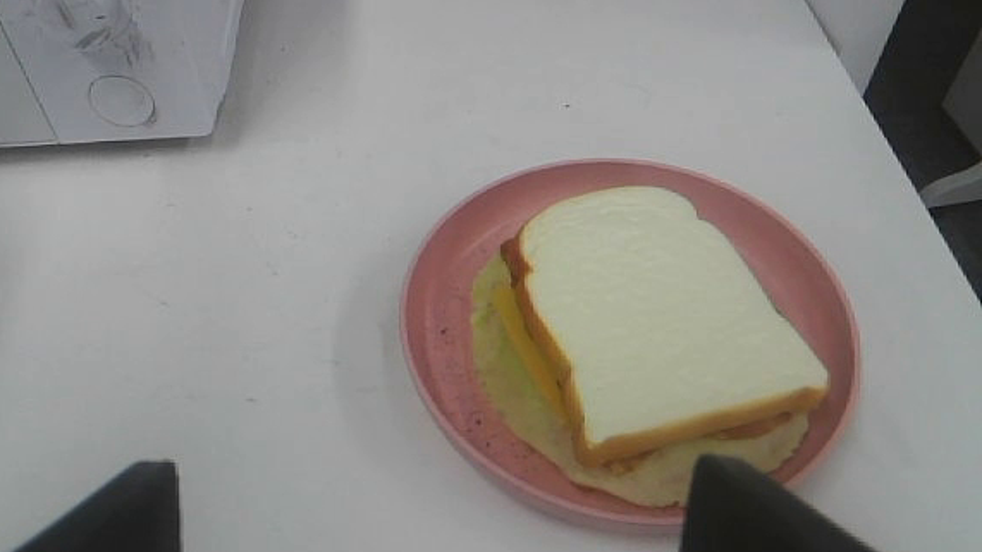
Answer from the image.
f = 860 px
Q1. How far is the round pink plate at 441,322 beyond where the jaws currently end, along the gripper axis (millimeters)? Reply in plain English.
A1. Along the tool axis, the round pink plate at 441,322 sits beyond the tool tip by 299mm.

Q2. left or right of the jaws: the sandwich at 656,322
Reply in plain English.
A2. Relative to the end effector, the sandwich at 656,322 falls on the right.

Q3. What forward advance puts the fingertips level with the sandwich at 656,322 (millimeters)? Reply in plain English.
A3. The forward distance from the fingertips along the gripper's axis to the sandwich at 656,322 is 242mm.

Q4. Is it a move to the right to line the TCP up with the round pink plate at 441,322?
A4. Yes.

